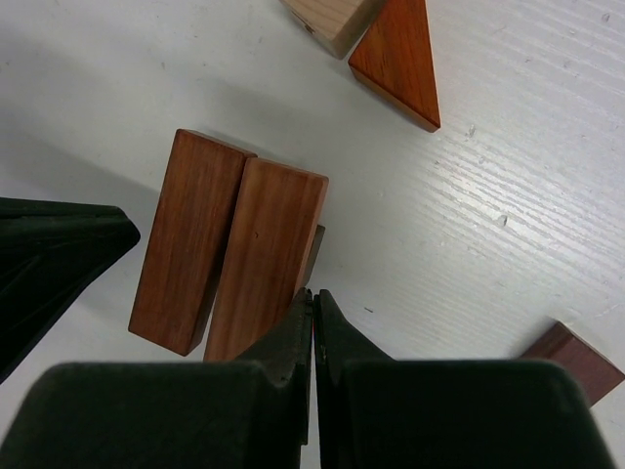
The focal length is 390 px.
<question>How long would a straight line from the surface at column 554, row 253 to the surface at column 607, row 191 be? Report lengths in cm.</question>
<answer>3.2 centimetres.</answer>
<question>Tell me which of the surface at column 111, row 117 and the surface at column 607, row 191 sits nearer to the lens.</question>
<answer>The surface at column 607, row 191.</answer>
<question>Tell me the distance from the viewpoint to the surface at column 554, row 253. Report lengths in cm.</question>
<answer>16.4 centimetres.</answer>
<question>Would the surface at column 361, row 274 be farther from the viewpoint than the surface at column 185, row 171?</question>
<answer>Yes.</answer>
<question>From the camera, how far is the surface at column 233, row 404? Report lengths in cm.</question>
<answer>3.2 centimetres.</answer>
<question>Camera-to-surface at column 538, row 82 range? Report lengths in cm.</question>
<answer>15.2 centimetres.</answer>
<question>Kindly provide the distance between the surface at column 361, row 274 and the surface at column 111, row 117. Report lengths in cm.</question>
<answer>14.6 centimetres.</answer>
